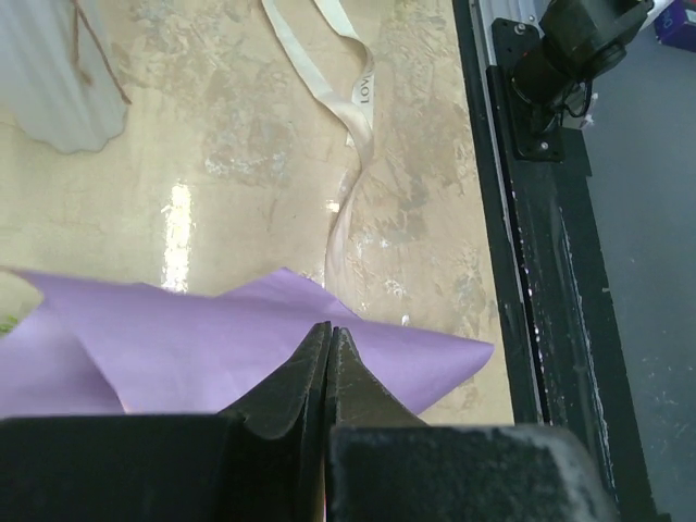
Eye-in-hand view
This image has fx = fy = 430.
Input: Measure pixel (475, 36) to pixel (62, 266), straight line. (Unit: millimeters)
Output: roughly 530 millimeters
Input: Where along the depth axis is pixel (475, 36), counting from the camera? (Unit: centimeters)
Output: Roughly 54.2 centimeters.
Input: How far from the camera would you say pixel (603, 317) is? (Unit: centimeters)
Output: Roughly 47.5 centimeters from the viewpoint.
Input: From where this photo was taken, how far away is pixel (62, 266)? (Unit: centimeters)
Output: Depth: 32.4 centimeters.
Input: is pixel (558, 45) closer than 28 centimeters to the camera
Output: No.
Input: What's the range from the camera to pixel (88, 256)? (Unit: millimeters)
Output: Somewhere near 332 millimeters.
